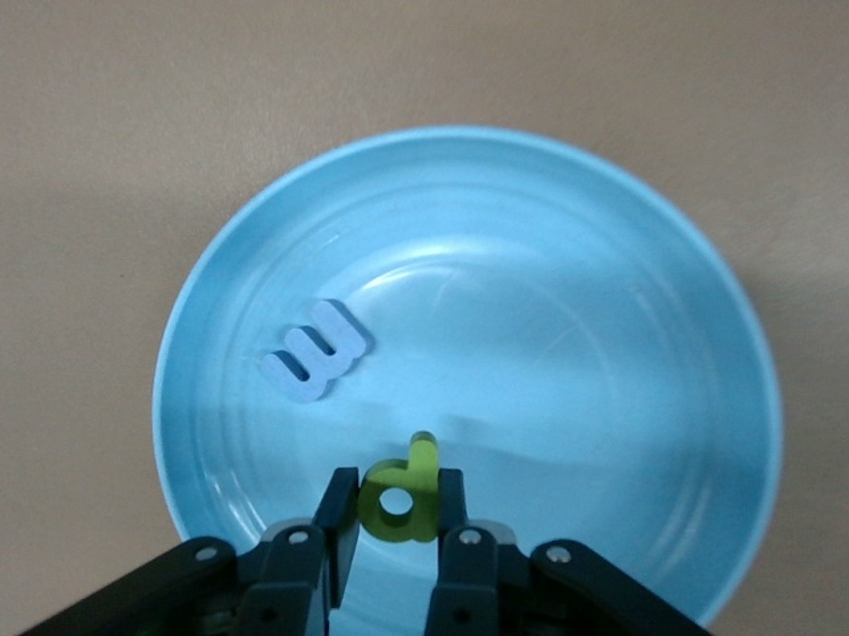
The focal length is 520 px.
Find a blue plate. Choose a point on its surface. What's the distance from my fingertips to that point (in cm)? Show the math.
Where the fingertips would meet: pixel (396, 517), depth ≈ 16.4 cm
Blue plate: pixel (559, 325), depth ≈ 17.6 cm
Forward = object depth - fingertip depth = 17.6 - 16.4 = 1.2 cm
Right of the fingertips ≈ 5.5 cm
Down from the fingertips ≈ -6.2 cm
Straight-line distance = sqrt(forward^2 + right^2 + down^2) = sqrt(1.2^2 + 5.5^2 + (-6.2)^2) = 8.4 cm
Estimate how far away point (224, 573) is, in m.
0.108
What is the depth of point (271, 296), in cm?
18.1
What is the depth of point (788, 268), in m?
0.169
